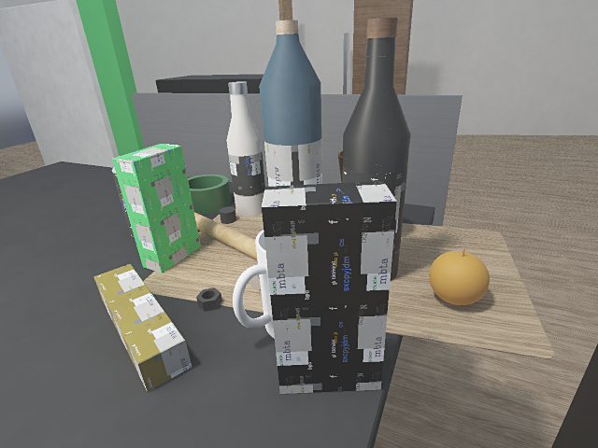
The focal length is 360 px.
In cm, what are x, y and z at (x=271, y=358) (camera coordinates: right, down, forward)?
(-2.8, 13.6, 35.9)

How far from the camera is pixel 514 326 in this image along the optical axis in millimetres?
383

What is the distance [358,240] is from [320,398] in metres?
0.16

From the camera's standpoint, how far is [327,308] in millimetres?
279

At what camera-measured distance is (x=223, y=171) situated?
1263mm

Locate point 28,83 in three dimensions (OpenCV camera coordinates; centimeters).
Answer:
(-159.0, -82.6, 209.2)

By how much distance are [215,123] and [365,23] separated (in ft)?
4.54

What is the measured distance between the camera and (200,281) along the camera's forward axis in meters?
0.48

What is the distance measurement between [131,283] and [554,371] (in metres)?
1.19

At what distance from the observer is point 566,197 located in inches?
84.30

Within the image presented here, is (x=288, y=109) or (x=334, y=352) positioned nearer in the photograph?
(x=334, y=352)

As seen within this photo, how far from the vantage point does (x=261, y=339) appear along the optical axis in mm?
384

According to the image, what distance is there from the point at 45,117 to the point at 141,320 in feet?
7.82

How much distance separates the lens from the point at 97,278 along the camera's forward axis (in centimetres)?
43.7

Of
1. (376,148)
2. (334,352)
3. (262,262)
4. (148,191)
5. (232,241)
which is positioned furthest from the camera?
(232,241)

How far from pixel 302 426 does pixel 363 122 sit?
0.974ft

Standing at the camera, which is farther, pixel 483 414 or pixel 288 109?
pixel 483 414

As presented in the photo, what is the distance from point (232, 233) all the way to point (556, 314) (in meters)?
1.27

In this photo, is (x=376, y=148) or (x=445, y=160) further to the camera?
(x=445, y=160)

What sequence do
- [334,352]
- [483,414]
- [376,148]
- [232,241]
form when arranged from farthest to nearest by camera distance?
[483,414] > [232,241] > [376,148] > [334,352]

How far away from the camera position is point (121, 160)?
1.451ft

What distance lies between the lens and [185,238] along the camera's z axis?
534 millimetres

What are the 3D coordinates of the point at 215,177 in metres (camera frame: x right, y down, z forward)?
(-0.174, -0.096, 0.740)
